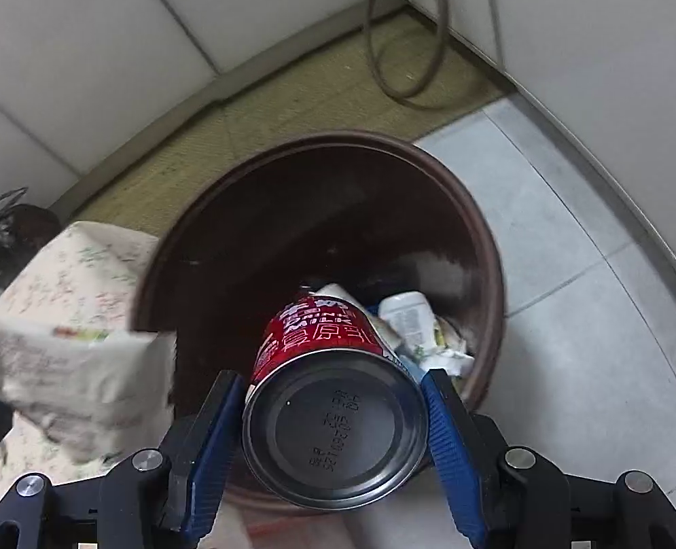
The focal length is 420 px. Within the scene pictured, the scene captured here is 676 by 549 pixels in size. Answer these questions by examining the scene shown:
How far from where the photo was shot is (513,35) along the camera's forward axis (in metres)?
0.437

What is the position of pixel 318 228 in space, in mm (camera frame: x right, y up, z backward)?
(-18, 42, -379)

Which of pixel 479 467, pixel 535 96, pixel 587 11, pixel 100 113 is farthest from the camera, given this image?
pixel 100 113

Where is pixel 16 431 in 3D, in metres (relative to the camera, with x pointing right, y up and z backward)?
(-0.354, -0.174, -0.338)

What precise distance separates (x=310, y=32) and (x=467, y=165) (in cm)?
46.6

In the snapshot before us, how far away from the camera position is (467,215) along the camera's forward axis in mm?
231

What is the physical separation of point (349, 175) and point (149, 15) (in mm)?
616

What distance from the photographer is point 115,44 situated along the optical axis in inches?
24.72

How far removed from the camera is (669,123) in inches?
10.20

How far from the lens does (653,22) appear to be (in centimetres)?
20.9

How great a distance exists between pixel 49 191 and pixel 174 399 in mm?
829

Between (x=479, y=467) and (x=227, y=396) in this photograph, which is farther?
(x=227, y=396)

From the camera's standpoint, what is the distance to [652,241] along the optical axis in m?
0.437

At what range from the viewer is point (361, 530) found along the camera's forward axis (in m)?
0.427

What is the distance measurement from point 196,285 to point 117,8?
613 millimetres

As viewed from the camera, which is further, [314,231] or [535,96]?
[535,96]

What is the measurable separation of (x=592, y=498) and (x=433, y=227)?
25.5 centimetres

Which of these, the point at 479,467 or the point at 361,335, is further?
the point at 361,335

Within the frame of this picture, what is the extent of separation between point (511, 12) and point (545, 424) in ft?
1.591

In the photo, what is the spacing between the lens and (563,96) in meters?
0.417

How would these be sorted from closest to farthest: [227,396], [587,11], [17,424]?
1. [227,396]
2. [587,11]
3. [17,424]

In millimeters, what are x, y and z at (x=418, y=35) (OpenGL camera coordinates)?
(165, 490, -750)

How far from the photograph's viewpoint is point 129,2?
0.573 metres
